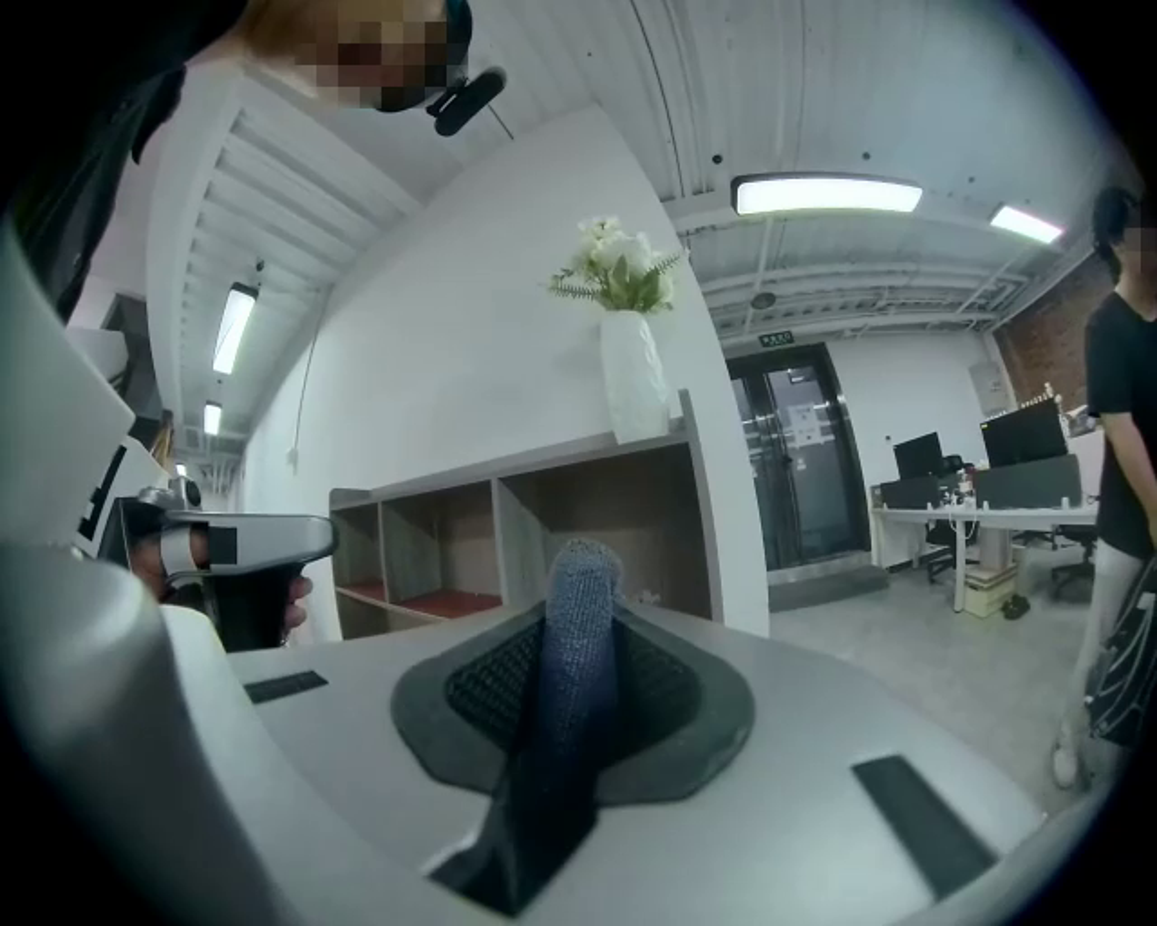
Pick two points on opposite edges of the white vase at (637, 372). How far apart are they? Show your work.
True size ≈ 6.8 cm
Edge pixels: (605, 378), (662, 369)
Size in pixels = √((662 - 605)² + (378 - 369)²) = 58 px
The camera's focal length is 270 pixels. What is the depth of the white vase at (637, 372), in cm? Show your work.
Depth = focal length · true size / size in pixels = 270 · 6.8 / 58 = 31.7 cm
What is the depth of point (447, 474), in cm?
54.7
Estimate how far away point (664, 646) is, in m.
0.07
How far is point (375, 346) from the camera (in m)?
0.78
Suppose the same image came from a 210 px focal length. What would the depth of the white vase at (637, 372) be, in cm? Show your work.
Depth = focal length · true size / size in pixels = 210 · 6.8 / 58 = 24.6 cm
